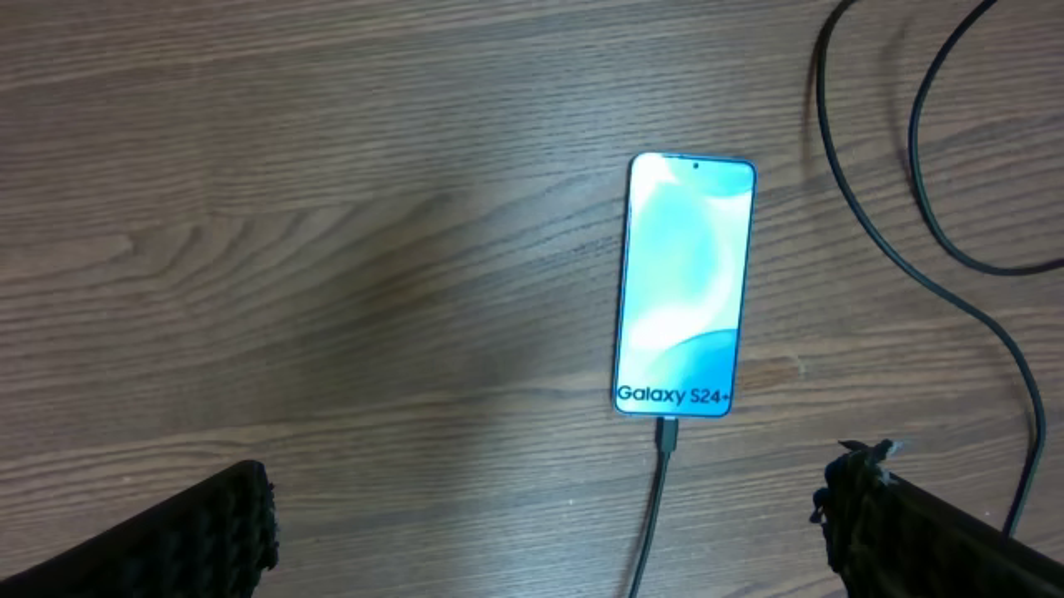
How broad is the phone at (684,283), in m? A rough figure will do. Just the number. 0.07
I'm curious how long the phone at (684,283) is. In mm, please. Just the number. 157
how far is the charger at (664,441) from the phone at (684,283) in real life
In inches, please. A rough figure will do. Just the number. 4
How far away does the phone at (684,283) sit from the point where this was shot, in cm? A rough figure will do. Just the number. 33
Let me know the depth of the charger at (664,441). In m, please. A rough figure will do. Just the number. 0.34
